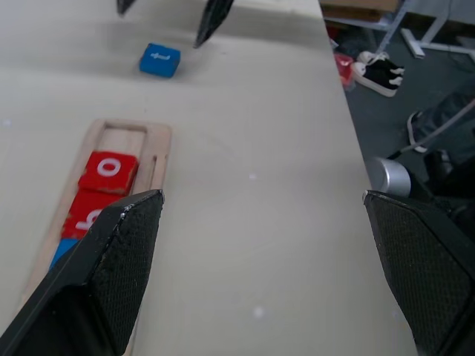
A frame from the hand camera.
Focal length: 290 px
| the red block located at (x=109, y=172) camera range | 19.3cm. |
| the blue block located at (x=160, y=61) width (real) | 3.0cm. |
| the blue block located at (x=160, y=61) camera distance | 25.5cm. |
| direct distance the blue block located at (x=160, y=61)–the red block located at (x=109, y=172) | 11.8cm. |
